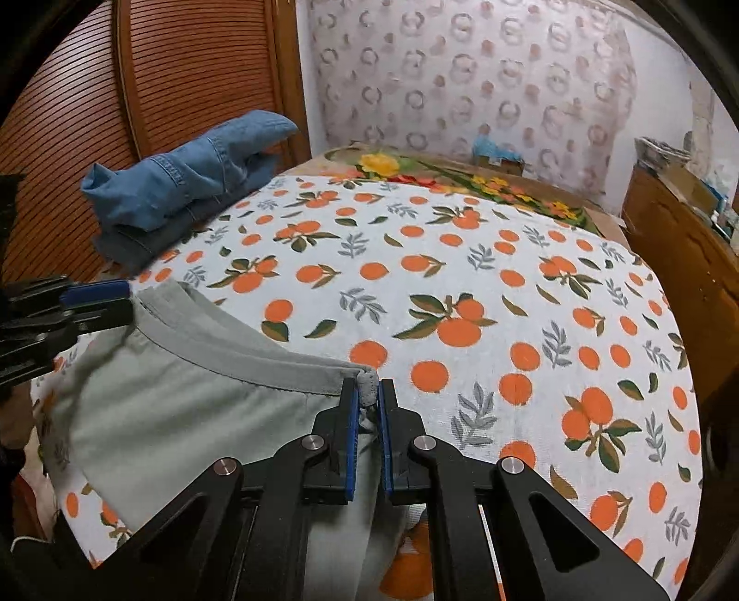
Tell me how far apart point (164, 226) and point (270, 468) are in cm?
30.5

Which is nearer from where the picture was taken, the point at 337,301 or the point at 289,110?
the point at 337,301

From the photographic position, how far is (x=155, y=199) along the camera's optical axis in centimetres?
21.6

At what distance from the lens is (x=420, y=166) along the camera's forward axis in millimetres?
1139

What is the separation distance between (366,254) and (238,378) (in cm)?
13.9

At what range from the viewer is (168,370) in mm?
136

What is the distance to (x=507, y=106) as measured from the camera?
1.268 m

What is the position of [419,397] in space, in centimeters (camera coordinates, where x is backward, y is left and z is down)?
(-14.1, -2.8, 4.2)

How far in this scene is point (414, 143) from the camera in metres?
1.713

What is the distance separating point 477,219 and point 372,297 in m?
0.151

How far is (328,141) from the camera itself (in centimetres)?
194.2

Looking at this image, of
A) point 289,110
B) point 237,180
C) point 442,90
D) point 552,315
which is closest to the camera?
point 552,315

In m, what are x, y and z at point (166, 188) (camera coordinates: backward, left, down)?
(-0.220, 0.203, -0.130)

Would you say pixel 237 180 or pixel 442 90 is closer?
pixel 237 180

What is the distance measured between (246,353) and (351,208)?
19.9 centimetres

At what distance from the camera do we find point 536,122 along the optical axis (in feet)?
4.098

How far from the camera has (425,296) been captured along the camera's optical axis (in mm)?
191

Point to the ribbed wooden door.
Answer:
(185, 83)
